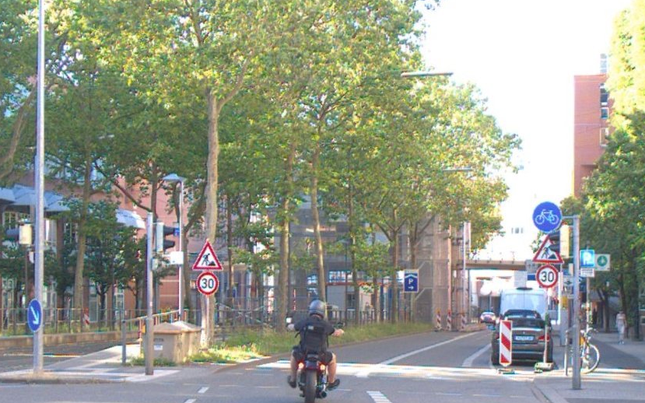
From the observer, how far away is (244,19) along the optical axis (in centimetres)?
3129

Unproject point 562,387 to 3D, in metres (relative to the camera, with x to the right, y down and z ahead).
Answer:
(4.78, 3.53, 24.80)

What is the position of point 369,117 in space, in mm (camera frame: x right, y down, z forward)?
(2063, -3537, 55885)

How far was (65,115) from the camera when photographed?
175 ft

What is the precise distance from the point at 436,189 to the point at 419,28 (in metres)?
31.3

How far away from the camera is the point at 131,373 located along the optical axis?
86.9ft

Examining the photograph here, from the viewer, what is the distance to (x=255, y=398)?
20.6 meters

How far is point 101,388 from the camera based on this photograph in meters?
21.7

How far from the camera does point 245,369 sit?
29409 millimetres

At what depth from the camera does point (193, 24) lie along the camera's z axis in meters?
35.1

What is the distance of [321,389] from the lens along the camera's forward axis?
1855cm

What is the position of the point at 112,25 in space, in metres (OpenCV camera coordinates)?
(-5.52, -4.40, 33.38)

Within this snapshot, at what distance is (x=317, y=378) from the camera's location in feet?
60.3
